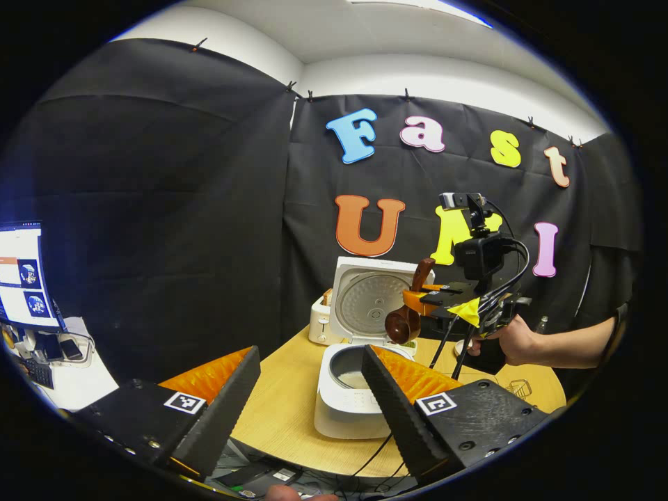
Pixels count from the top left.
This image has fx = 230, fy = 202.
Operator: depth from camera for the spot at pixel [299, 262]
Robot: 40.8in
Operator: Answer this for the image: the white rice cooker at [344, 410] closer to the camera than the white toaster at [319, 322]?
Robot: yes
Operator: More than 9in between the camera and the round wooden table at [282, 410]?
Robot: yes
